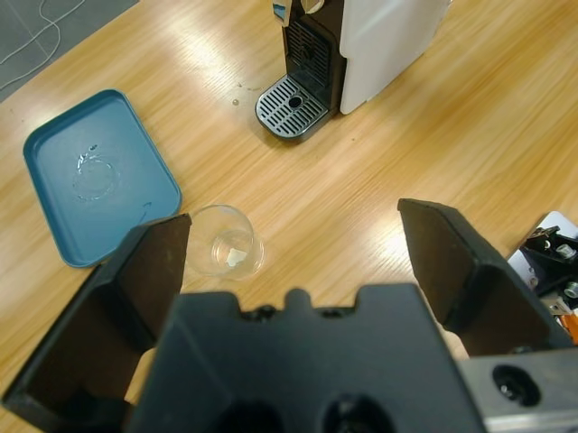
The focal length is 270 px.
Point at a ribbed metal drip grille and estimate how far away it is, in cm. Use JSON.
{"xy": [285, 121], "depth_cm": 35.2}
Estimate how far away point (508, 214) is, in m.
0.334
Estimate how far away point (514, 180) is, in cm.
34.4
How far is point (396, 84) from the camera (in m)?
0.388
